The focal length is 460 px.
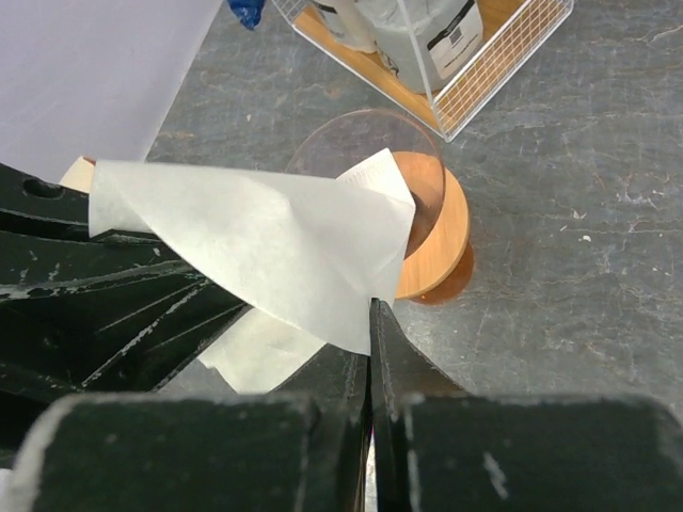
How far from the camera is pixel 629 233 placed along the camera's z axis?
41.3cm

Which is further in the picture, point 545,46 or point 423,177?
point 545,46

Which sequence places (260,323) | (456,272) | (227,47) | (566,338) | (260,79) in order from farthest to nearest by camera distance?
(227,47), (260,79), (456,272), (566,338), (260,323)

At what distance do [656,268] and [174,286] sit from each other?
422 mm

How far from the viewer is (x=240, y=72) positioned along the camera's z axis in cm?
66.5

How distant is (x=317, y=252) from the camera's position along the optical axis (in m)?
0.126

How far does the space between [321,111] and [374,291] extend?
493 mm

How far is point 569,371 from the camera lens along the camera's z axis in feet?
1.335

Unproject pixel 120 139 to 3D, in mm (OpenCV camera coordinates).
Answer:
(-338, -179, 728)

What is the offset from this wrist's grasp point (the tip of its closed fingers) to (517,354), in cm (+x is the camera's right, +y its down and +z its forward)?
(15.9, 7.7, 28.0)

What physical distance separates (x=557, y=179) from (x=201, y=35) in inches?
22.77

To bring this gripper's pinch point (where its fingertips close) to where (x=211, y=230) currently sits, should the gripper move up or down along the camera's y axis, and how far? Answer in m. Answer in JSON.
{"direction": "up", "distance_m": 0.024}

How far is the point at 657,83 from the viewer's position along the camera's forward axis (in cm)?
43.2

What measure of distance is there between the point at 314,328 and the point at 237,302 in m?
0.054

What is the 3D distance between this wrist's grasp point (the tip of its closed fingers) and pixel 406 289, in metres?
0.196

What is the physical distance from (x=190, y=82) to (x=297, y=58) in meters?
0.181

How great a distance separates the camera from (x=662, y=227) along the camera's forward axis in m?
0.402

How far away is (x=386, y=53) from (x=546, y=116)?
182mm

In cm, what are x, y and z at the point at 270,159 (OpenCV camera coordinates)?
(-9.1, -12.5, 60.5)

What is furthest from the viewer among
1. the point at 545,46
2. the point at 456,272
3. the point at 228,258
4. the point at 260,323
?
the point at 545,46

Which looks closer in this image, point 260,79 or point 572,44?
point 572,44

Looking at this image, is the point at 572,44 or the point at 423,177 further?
the point at 572,44

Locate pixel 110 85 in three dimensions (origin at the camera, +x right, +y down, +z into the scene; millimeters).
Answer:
(-333, -247, 688)

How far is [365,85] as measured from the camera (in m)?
0.572

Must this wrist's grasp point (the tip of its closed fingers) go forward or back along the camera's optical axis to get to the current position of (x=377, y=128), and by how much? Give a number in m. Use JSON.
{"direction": "forward", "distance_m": 0.177}

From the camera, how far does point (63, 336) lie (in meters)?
0.140

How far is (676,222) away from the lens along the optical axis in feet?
1.308
